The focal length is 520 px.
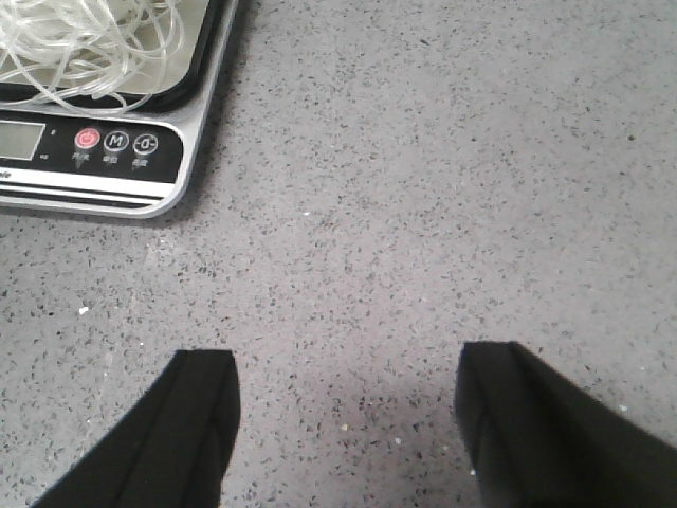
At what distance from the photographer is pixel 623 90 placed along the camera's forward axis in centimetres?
29.9

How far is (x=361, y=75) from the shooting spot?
304 mm

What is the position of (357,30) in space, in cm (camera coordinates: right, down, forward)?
(1.3, -12.9, 32.0)

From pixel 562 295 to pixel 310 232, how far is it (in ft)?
0.402

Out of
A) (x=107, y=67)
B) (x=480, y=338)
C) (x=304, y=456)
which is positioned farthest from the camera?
(x=107, y=67)

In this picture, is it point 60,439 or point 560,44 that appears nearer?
point 60,439

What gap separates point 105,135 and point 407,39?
18.2cm

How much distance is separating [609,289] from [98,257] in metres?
0.242

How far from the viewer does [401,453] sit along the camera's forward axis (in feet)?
0.700

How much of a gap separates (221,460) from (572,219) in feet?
0.709

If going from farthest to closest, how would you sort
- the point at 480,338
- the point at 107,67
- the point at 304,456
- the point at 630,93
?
the point at 630,93 → the point at 107,67 → the point at 480,338 → the point at 304,456

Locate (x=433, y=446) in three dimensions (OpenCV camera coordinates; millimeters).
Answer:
(40, 84, 215)

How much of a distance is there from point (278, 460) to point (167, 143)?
155 mm

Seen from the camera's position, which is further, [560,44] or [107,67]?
[560,44]

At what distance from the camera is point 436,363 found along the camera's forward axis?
230mm

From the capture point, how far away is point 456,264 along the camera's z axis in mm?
251

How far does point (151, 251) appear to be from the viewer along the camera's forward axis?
25.4 centimetres

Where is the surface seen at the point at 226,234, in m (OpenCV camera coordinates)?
(-0.054, -0.004, 0.258)

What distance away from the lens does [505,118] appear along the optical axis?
290mm

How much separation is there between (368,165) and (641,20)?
0.202 metres

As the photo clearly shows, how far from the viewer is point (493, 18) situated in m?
0.325

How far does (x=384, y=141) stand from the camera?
28.3cm
